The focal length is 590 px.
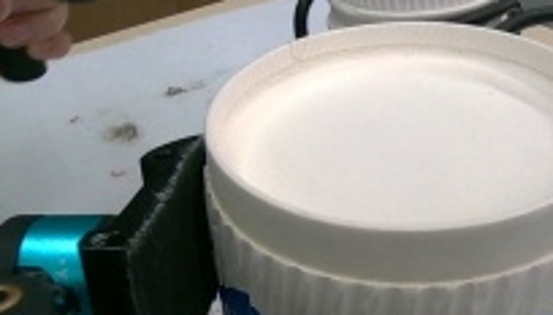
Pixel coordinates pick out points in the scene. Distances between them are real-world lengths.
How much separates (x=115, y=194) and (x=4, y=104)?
0.19 meters

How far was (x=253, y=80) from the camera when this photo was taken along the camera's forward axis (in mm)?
101

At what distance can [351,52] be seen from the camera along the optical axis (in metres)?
0.11

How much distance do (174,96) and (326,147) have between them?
0.41 metres

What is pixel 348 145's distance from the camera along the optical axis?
86 millimetres

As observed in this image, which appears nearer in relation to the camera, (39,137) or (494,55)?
(494,55)

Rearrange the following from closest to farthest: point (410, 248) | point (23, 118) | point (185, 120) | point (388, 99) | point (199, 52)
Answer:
1. point (410, 248)
2. point (388, 99)
3. point (185, 120)
4. point (23, 118)
5. point (199, 52)

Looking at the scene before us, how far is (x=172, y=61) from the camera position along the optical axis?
549 millimetres

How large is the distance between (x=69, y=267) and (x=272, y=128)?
3.5 centimetres

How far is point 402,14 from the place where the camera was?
0.23 metres

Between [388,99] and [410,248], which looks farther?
[388,99]

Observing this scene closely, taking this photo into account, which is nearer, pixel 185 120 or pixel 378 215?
pixel 378 215

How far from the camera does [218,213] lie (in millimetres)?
83

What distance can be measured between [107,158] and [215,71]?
0.451 ft

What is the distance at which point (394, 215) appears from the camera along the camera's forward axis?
72 millimetres

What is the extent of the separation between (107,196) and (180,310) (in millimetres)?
311

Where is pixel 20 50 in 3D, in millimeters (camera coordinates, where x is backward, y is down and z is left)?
(-314, -52, 124)

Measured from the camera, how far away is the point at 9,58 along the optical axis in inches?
12.38

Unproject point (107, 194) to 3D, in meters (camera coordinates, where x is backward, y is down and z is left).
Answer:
(-0.387, 0.024, 0.105)

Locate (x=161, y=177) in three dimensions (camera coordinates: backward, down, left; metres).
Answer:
(-0.092, 0.003, 0.017)

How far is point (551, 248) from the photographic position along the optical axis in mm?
69

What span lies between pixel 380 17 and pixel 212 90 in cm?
27.4

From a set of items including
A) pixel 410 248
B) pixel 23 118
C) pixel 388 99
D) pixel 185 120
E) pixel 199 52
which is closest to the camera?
pixel 410 248
